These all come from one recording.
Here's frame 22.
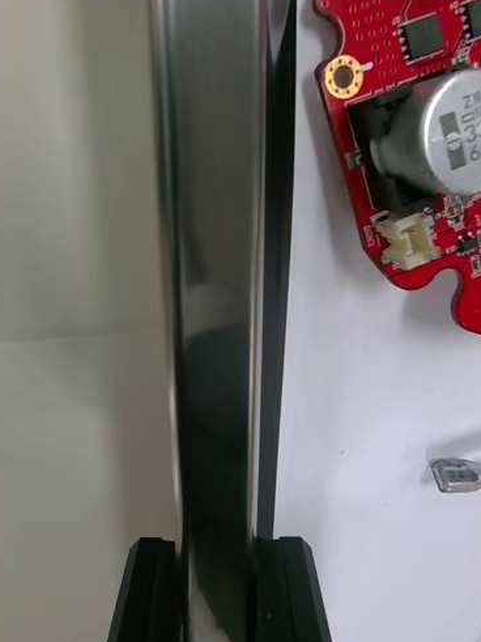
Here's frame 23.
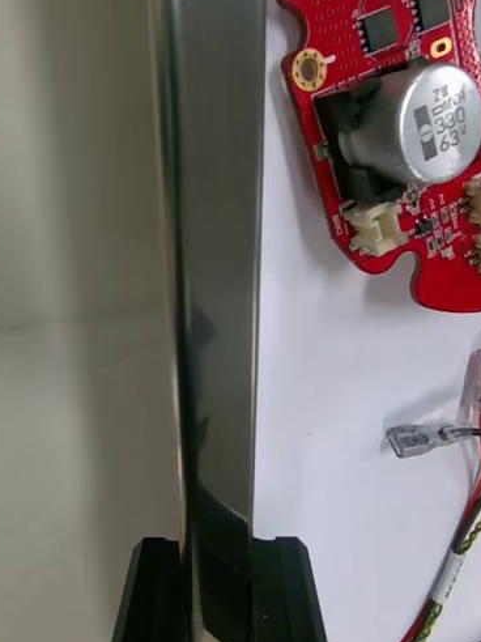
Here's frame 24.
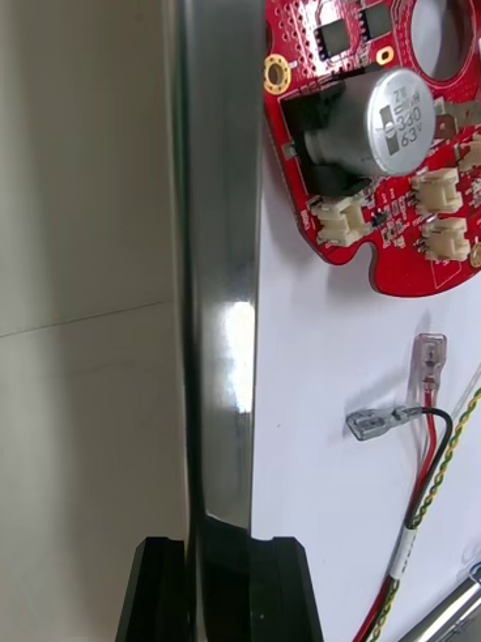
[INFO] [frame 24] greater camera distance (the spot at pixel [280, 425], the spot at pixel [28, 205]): the spot at pixel [280, 425]
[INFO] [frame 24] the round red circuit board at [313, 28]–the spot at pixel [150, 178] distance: 0.051m
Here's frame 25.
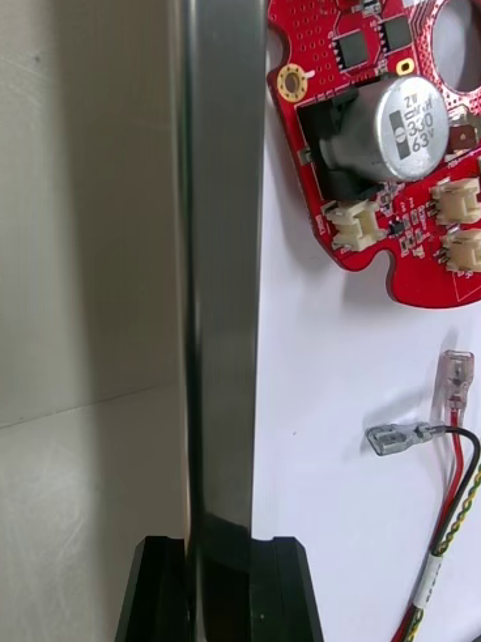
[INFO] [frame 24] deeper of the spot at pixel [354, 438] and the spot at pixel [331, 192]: the spot at pixel [354, 438]
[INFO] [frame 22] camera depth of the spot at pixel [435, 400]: 0.136m
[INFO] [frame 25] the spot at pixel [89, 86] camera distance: 0.085m
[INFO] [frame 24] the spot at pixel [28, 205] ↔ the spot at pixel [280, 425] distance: 0.115m
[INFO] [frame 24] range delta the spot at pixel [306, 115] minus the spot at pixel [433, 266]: -0.045m
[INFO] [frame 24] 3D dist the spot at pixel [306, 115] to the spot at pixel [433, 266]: 0.070m
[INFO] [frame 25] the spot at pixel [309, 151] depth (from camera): 0.102m
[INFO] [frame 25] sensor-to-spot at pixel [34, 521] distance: 0.112m
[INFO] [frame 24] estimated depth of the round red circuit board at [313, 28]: 0.116m
